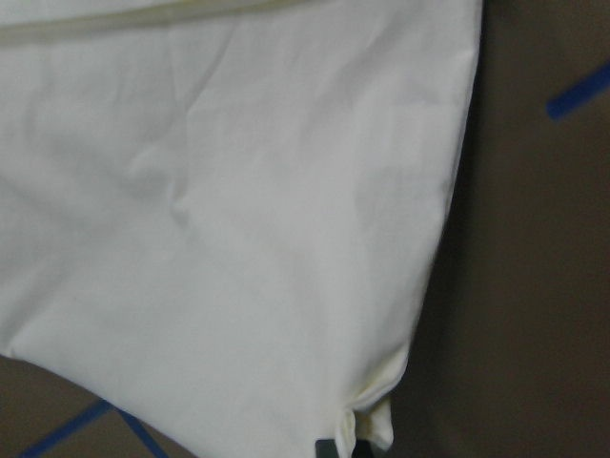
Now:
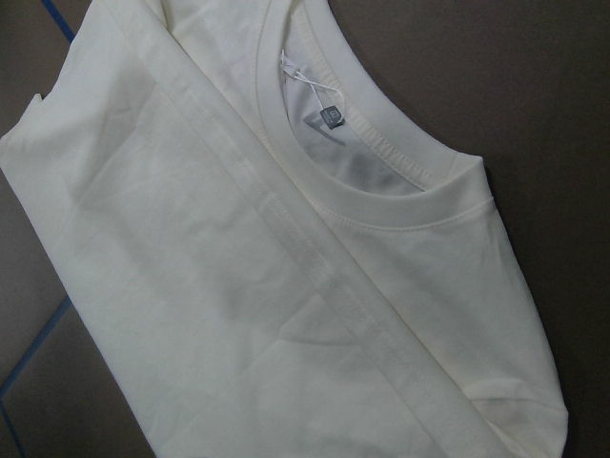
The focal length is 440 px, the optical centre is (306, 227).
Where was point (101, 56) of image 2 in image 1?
out of view
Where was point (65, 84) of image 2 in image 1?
out of view
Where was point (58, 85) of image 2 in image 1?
out of view
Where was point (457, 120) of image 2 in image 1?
out of view
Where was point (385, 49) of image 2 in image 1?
out of view
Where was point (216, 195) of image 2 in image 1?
out of view
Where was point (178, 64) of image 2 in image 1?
out of view
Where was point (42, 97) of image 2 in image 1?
out of view
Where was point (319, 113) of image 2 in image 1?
out of view
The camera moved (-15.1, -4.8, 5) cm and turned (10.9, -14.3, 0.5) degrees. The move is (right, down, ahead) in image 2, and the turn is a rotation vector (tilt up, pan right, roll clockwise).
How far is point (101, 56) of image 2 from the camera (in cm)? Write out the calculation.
Same point in image 1: out of view, so can't triangulate
Depth ~ 39.2 cm
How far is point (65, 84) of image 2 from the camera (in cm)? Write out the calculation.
Same point in image 1: out of view, so can't triangulate
Depth ~ 42.0 cm
